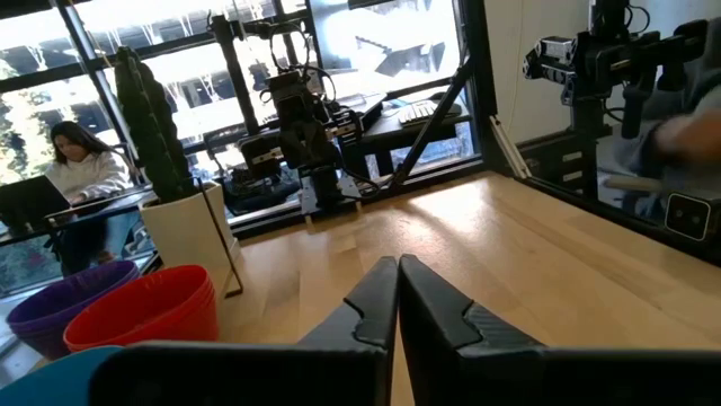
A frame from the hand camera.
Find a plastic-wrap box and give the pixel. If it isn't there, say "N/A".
N/A
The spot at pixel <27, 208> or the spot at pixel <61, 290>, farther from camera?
spot at pixel <27, 208>
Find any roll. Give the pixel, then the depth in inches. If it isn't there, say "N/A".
N/A
